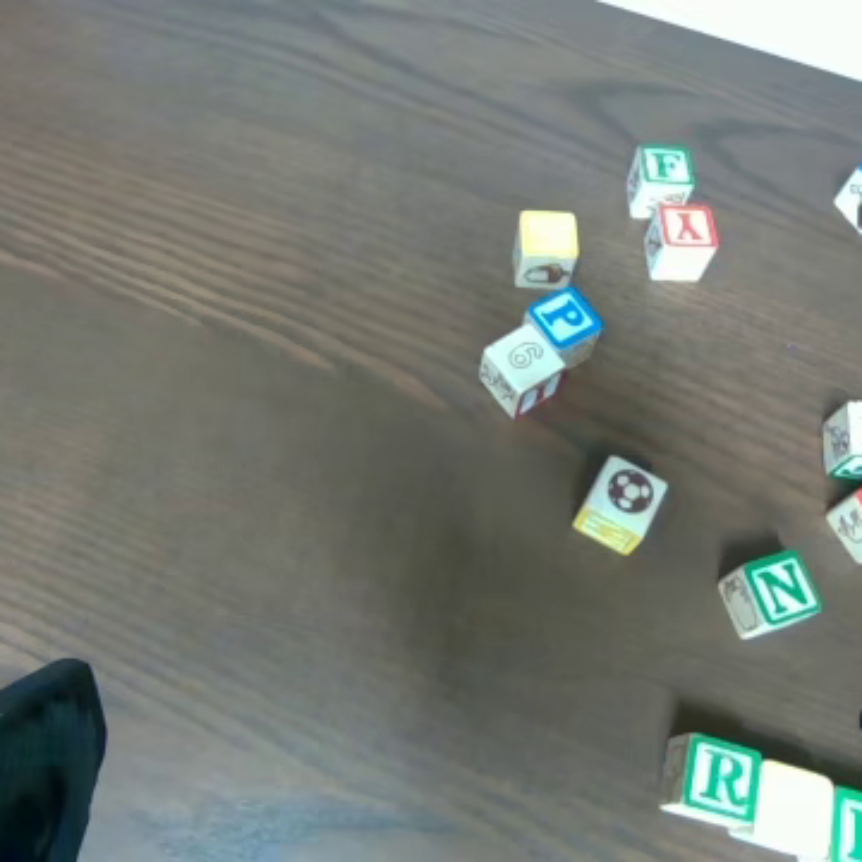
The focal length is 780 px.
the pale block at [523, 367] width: 3.7 cm
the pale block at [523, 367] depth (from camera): 38.0 cm
